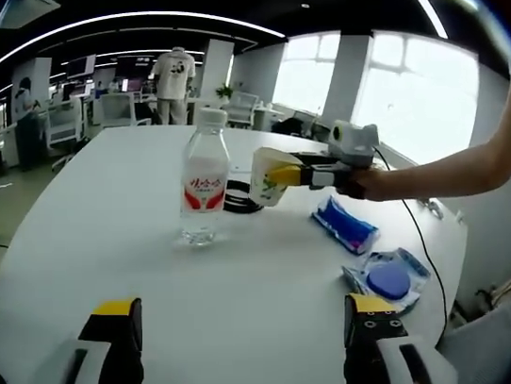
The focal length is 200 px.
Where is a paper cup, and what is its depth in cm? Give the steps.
Location: (265, 193)
Edge pixels: (253, 200), (281, 151)
Size in pixels = √((281 - 253)² + (200 - 151)²) = 56 px
Actual size ≈ 9.0 cm
Distance = focal length · actual size / size in pixels = 200 · 9.0 / 56 = 32.1 cm
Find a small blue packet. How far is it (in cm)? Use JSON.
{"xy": [351, 231], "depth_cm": 33.7}
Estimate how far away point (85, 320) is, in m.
0.141
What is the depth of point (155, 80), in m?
1.962
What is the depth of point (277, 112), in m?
3.069
